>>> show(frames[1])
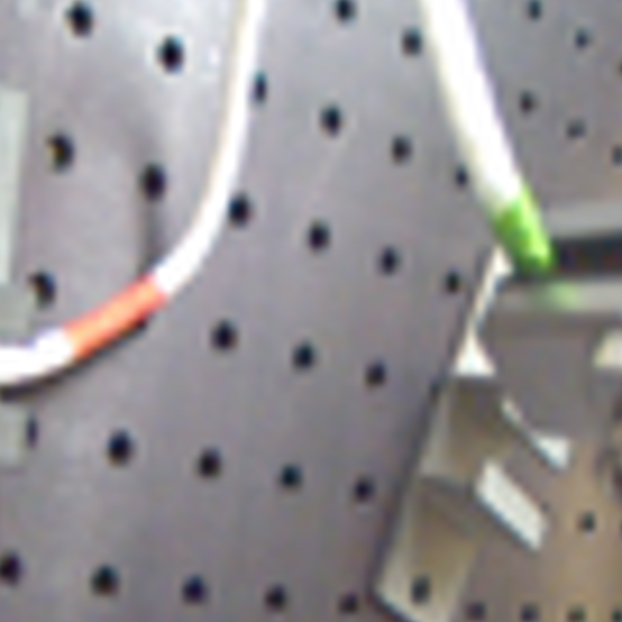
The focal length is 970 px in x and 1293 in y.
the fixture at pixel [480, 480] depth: 25 cm
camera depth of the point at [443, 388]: 28 cm
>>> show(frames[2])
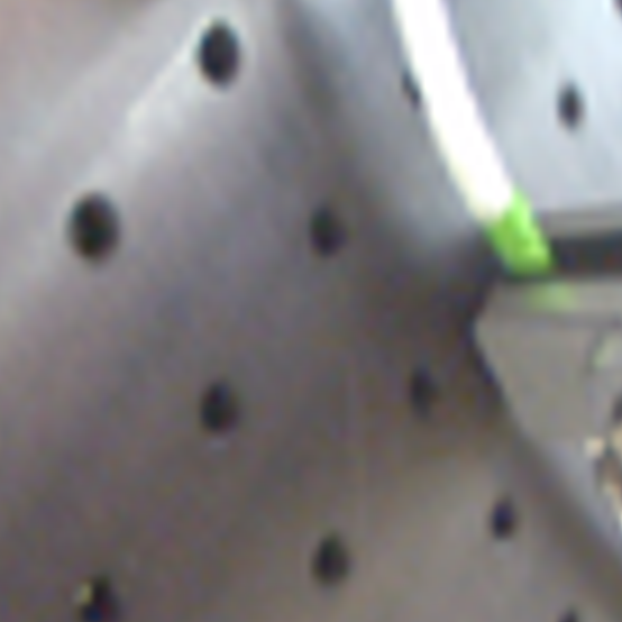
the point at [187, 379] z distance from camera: 12 cm
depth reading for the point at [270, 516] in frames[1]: 25 cm
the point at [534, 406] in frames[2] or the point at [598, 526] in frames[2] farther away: The point at [598, 526] in frames[2]
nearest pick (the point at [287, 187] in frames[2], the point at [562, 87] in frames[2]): The point at [287, 187] in frames[2]
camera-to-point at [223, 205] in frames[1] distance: 24 cm
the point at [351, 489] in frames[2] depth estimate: 14 cm
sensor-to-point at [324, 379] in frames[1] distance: 26 cm
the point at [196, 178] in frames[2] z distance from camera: 12 cm
